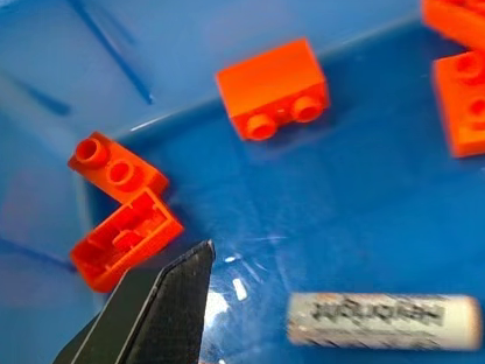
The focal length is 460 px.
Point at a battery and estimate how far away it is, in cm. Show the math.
Location: (382, 321)
Edge pixels: (288, 318), (480, 324)
Apparent span = √((480 - 288)² + (324 - 318)²) = 192 px
Real span ≈ 5.3 cm
Distance = focal length · real span / apparent span = 460 · 5.3 / 192 = 12.7 cm
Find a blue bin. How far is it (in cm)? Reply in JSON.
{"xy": [32, 43], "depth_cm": 13.1}
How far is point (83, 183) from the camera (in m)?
0.168
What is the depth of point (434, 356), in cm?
12.7
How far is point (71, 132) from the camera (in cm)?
16.1
